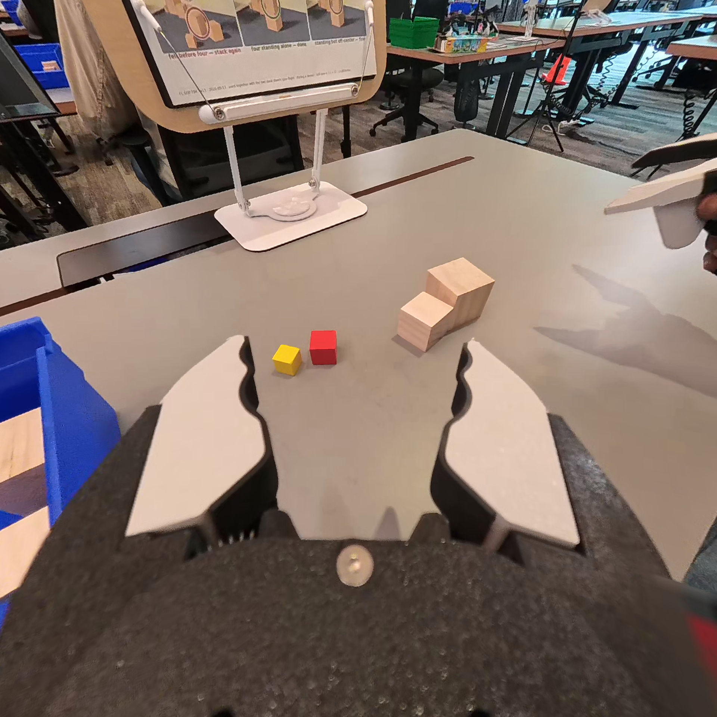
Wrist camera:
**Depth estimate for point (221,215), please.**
Somewhere near 50 cm.

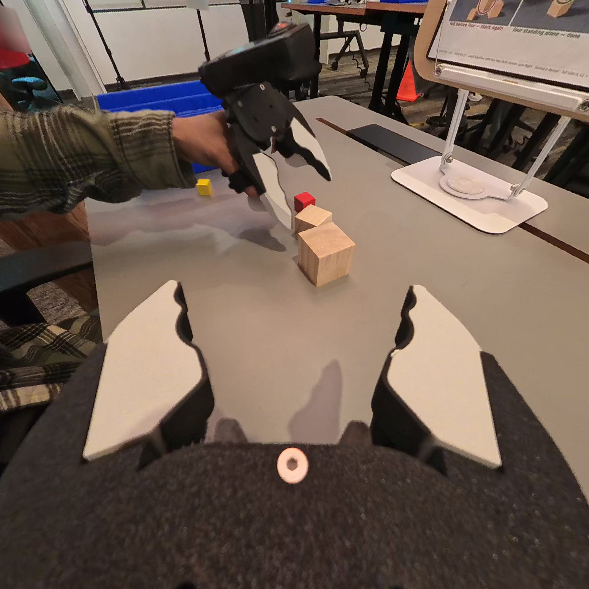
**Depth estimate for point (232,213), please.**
Somewhere near 42 cm.

